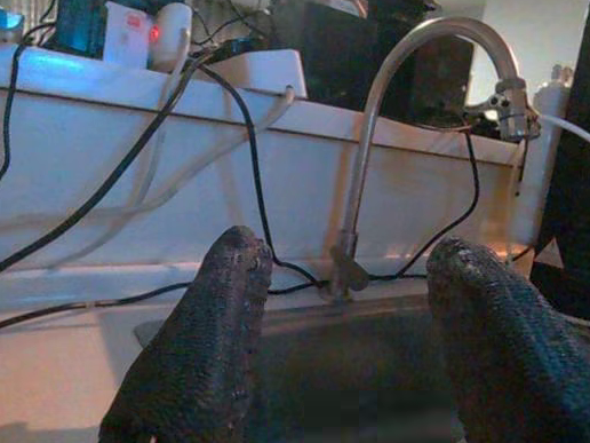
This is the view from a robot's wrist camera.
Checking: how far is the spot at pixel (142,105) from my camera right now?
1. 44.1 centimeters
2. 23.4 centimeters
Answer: 1.
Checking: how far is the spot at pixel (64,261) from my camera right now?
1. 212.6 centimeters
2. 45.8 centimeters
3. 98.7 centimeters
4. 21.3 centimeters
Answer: 2.
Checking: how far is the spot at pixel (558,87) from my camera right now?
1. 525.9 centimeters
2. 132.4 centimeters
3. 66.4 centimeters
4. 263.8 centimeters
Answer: 3.
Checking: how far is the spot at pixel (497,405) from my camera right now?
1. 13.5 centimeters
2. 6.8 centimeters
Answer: 2.
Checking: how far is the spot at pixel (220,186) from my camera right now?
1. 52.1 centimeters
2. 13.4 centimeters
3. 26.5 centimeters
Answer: 1.
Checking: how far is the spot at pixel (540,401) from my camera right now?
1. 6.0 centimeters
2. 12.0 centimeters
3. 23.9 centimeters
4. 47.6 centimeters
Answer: 1.
